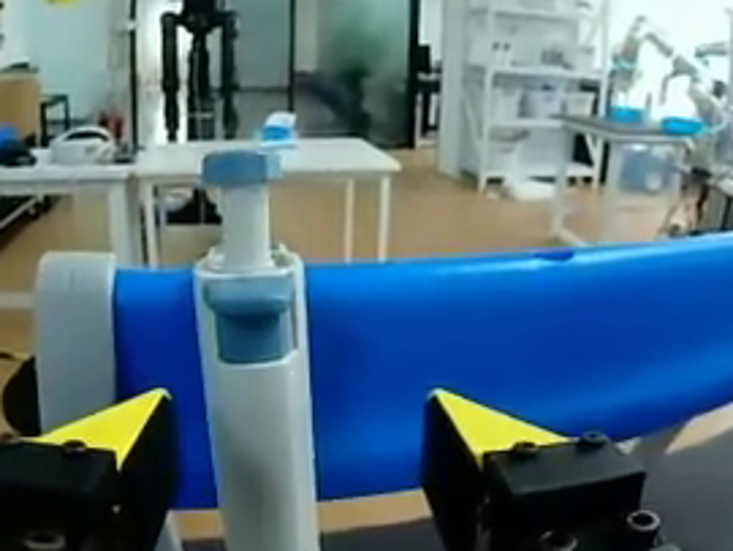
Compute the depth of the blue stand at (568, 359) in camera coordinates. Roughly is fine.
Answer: 0.2 meters
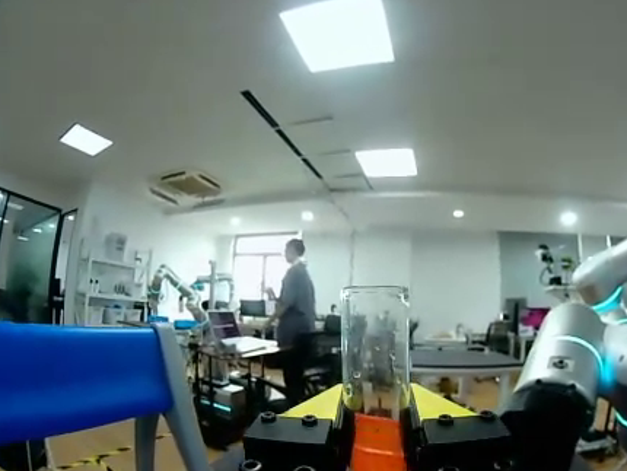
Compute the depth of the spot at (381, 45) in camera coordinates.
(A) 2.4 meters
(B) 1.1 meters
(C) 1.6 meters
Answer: (C) 1.6 meters
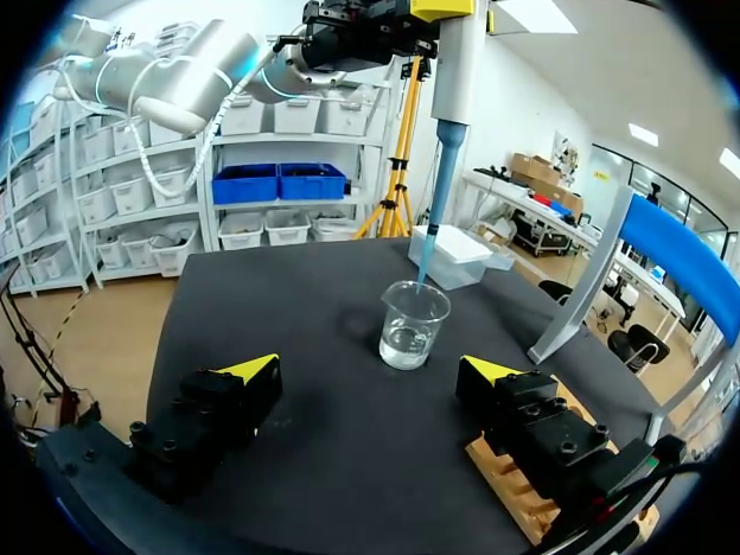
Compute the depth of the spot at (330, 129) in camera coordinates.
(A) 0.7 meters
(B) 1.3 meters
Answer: (B) 1.3 meters
